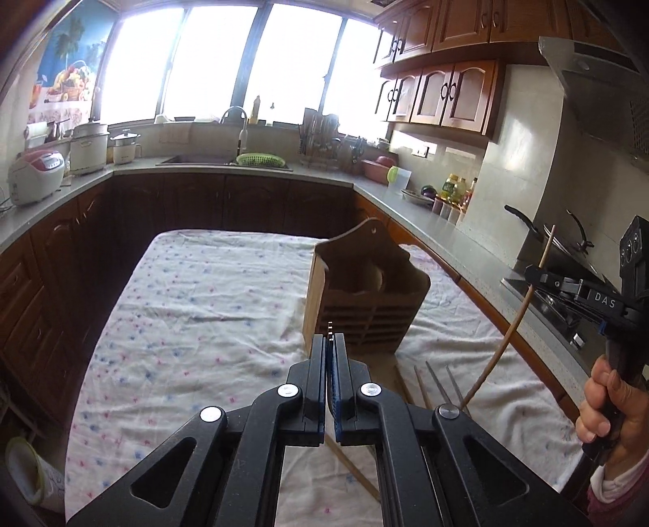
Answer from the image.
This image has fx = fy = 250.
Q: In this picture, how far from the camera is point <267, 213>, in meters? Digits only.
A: 1.32
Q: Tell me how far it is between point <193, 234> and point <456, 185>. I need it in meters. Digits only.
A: 1.33
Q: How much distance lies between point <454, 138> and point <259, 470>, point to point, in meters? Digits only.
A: 1.58
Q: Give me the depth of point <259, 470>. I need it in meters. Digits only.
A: 0.05
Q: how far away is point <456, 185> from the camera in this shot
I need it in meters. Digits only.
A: 1.23
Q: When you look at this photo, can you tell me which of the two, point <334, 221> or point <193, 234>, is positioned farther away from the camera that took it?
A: point <334, 221>
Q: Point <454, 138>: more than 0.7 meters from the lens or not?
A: yep
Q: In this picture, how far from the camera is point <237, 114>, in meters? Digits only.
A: 1.41
